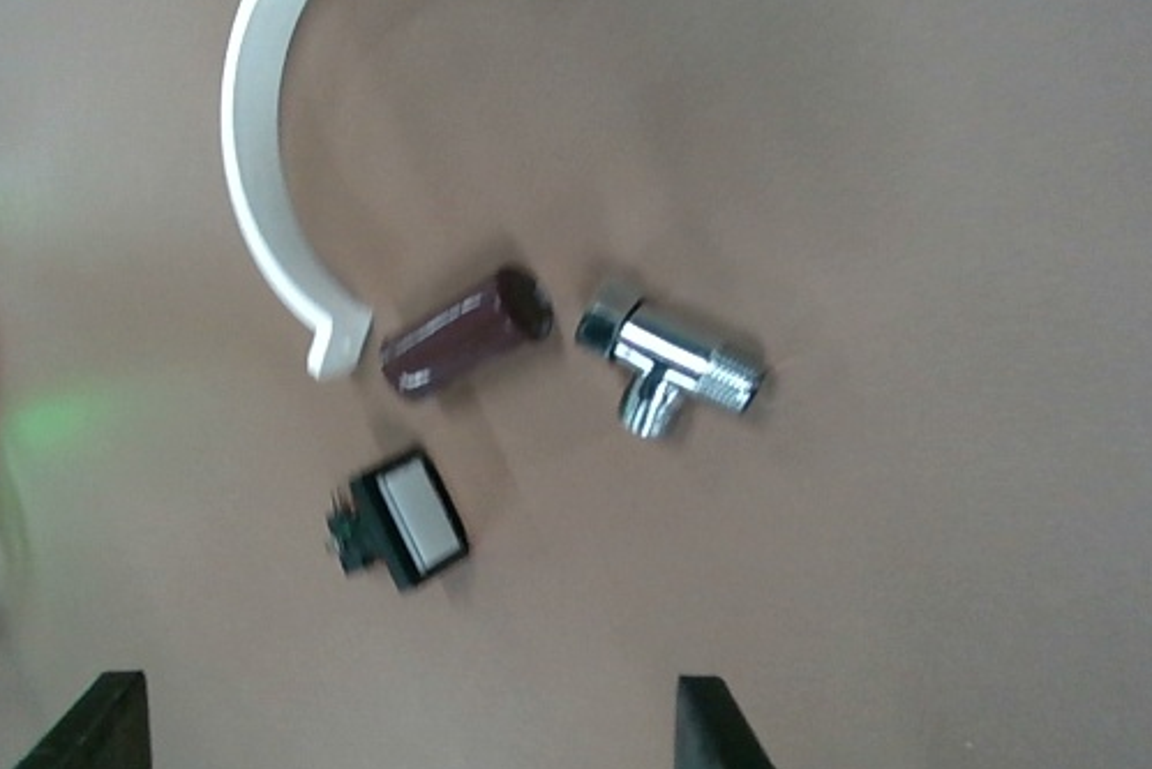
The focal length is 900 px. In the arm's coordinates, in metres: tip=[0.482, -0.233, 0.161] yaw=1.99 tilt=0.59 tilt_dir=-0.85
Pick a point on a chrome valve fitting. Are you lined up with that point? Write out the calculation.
Chrome valve fitting: at (670, 356)
Going straight down, the gripper lands at: (706, 461)
Gap right in the image ≈ -0.008 m
Gap up in the image ≈ 0.040 m
Image right, in the arm's axes = (cos(yaw), sin(yaw)) = (cos(1.99), sin(1.99)) = (-0.407, 0.913)
Image up, in the arm's axes = (-sin(yaw), cos(yaw)) = (-0.913, -0.407)
Move = gap right * image right + gap up * image up = -0.008 * (-0.407, 0.913) + 0.040 * (-0.913, -0.407) = (-0.033, -0.024) m
New position = tip + move = (0.482, -0.233) + (-0.033, -0.024) = (0.449, -0.257) m
Length of the move = sqrt((-0.033)^2 + (-0.024)^2) = 0.041 m
Lined up (within 0.02 m)? 0.041 >= 0.02, so no
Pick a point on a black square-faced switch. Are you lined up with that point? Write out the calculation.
Black square-faced switch: at (398, 520)
Going straight down, the gripper lands at: (706, 461)
Gap right in the image ≈ -0.112 m
Gap up in the image ≈ -0.035 m
Image right, in the arm's axes = (cos(yaw), sin(yaw)) = (cos(1.99), sin(1.99)) = (-0.407, 0.913)
Image up, in the arm's axes = (-sin(yaw), cos(yaw)) = (-0.913, -0.407)
Move = gap right * image right + gap up * image up = -0.112 * (-0.407, 0.913) + (-0.035) * (-0.913, -0.407) = (0.078, -0.088) m
New position = tip + move = (0.482, -0.233) + (0.078, -0.088) = (0.560, -0.321) m
Length of the move = sqrt(0.078^2 + (-0.088)^2) = 0.118 m
Lined up (within 0.02 m)? 0.118 >= 0.02, so no
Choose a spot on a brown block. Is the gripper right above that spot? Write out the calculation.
Brown block: at (462, 333)
Going straight down, the gripper lands at: (706, 461)
Gap right in the image ≈ -0.080 m
Gap up in the image ≈ 0.041 m
Image right, in the arm's axes = (cos(yaw), sin(yaw)) = (cos(1.99), sin(1.99)) = (-0.407, 0.913)
Image up, in the arm's axes = (-sin(yaw), cos(yaw)) = (-0.913, -0.407)
Move = gap right * image right + gap up * image up = -0.080 * (-0.407, 0.913) + 0.041 * (-0.913, -0.407) = (-0.005, -0.090) m
New position = tip + move = (0.482, -0.233) + (-0.005, -0.090) = (0.477, -0.323) m
Length of the move = sqrt((-0.005)^2 + (-0.090)^2) = 0.090 m
Lined up (within 0.02 m)? 0.090 >= 0.02, so no
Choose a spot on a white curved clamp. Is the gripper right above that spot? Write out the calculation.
White curved clamp: at (259, 123)
Going straight down, the gripper lands at: (706, 461)
Gap right in the image ≈ -0.188 m
Gap up in the image ≈ 0.116 m
Image right, in the arm's axes = (cos(yaw), sin(yaw)) = (cos(1.99), sin(1.99)) = (-0.407, 0.913)
Image up, in the arm's axes = (-sin(yaw), cos(yaw)) = (-0.913, -0.407)
Move = gap right * image right + gap up * image up = -0.188 * (-0.407, 0.913) + 0.116 * (-0.913, -0.407) = (-0.029, -0.219) m
New position = tip + move = (0.482, -0.233) + (-0.029, -0.219) = (0.453, -0.452) m
Length of the move = sqrt((-0.029)^2 + (-0.219)^2) = 0.221 m
Lined up (within 0.02 m)? 0.221 >= 0.02, so no
